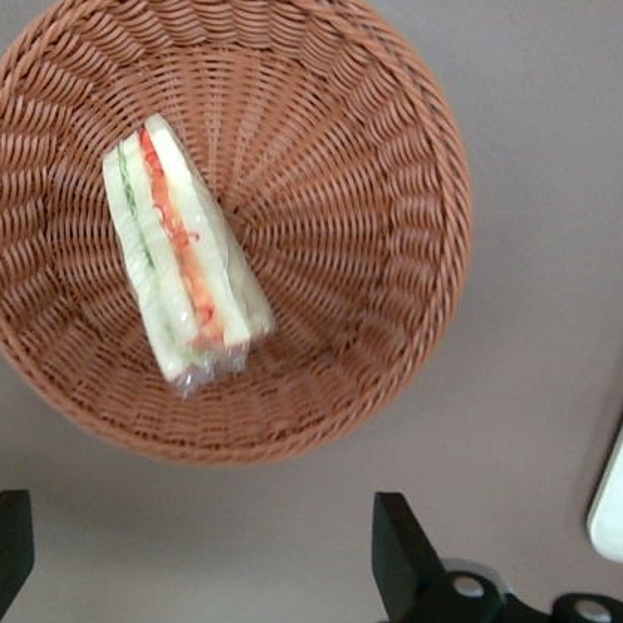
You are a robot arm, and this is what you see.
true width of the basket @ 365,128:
11.4 inches.
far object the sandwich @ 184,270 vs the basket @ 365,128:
The basket.
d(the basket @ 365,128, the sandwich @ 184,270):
5.9 inches.
